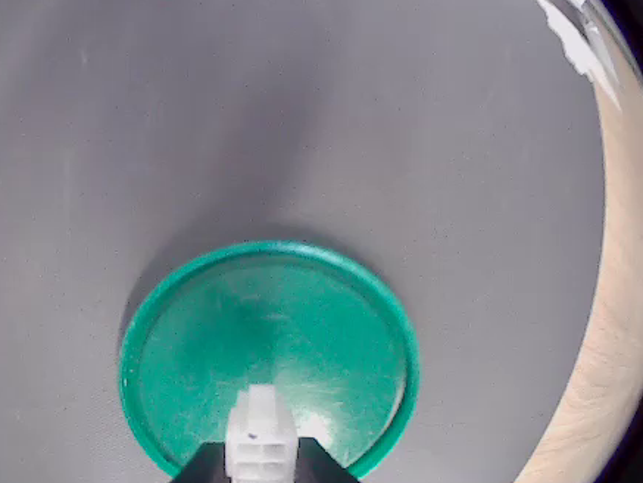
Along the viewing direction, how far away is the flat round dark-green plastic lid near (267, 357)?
109 mm
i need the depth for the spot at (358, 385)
113 mm
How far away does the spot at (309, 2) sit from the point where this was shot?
118 mm
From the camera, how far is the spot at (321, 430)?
111 mm
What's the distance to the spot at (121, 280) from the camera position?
105 mm
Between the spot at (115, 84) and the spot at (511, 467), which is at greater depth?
The spot at (511, 467)
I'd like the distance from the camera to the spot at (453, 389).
121 mm
